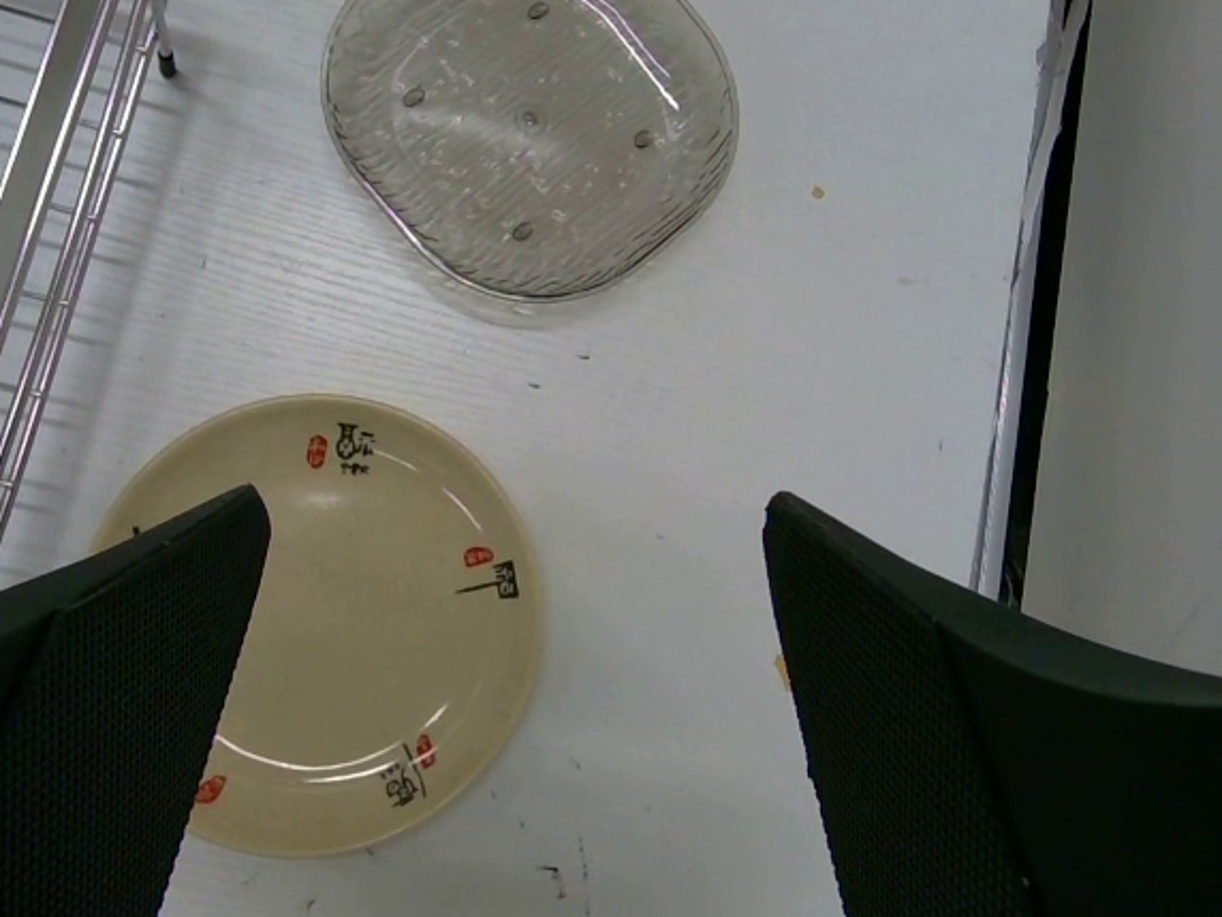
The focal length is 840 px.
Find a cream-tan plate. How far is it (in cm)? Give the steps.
Pixel: (389, 659)
Edges: (265, 403), (407, 826)
Size in the image = √((407 - 265)² + (826 - 403)²) = 446 px
Physical size ≈ 15.3 cm
Distance = focal length · physical size / size in the image = 840 · 15.3 / 446 = 28.8 cm
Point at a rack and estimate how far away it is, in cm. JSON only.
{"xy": [9, 24], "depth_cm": 30.0}
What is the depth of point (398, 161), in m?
0.313
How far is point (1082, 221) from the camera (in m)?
0.379
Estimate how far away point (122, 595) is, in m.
0.098
